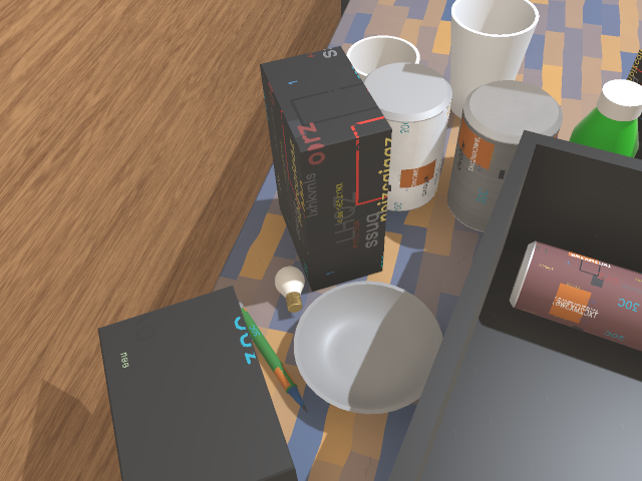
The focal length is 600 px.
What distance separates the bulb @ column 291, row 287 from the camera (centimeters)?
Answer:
47.1 centimetres
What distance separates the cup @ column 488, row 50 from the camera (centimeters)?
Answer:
53.8 centimetres
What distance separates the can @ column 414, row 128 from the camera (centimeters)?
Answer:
46.3 centimetres
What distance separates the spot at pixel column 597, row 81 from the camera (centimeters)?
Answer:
64.7 centimetres
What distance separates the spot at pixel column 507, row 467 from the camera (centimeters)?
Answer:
39.5 centimetres
